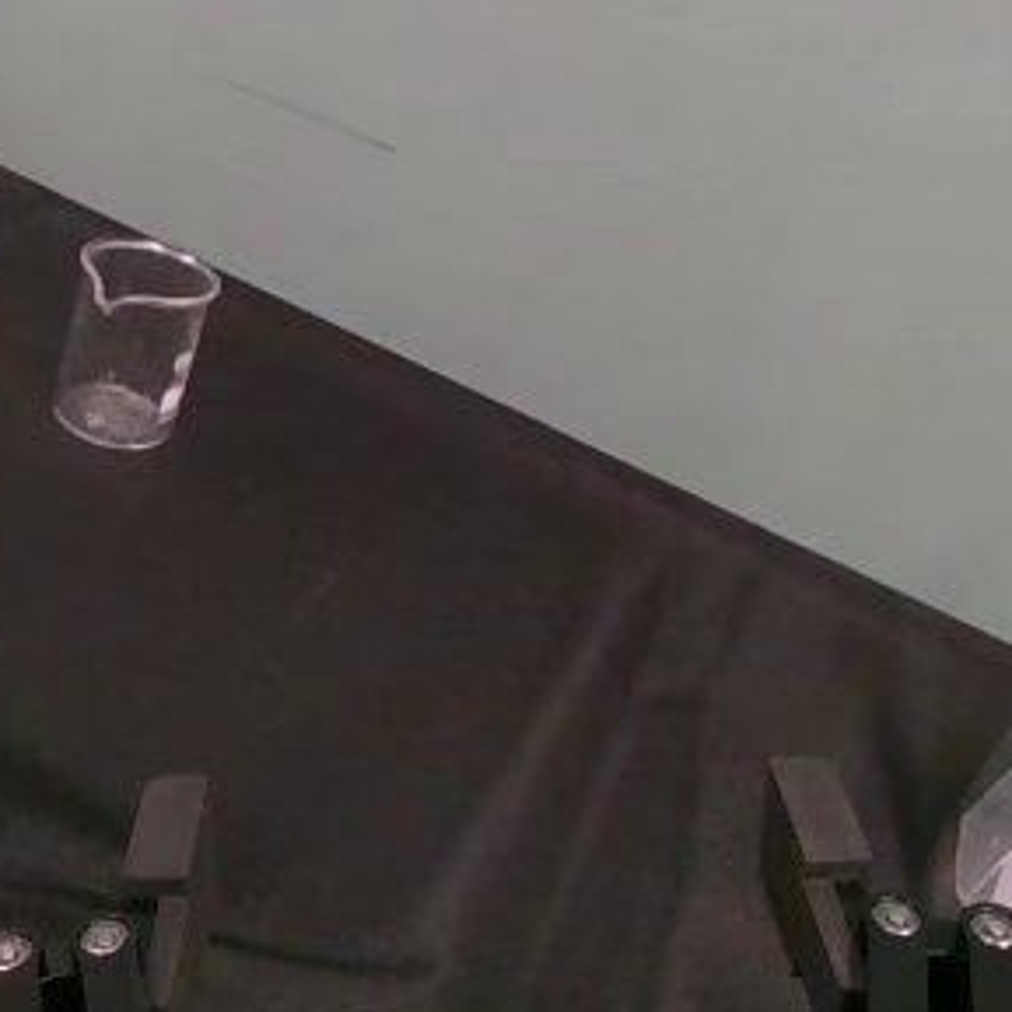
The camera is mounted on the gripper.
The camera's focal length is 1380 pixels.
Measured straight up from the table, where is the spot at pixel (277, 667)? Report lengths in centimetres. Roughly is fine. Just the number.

0

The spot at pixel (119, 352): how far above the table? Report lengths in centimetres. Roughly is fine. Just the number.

3

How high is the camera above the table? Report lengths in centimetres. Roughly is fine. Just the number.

23

